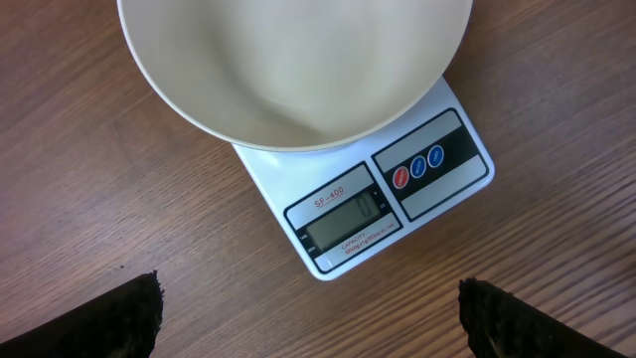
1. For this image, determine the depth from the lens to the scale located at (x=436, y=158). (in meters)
0.227 m
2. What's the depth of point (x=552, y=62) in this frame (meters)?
0.247 m
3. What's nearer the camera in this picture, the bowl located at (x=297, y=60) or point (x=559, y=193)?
the bowl located at (x=297, y=60)
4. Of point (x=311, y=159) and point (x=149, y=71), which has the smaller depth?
point (x=149, y=71)
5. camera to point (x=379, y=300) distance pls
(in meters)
0.247 m
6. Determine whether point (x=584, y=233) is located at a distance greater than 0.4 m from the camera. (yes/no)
no
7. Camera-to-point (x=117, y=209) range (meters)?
0.255 m
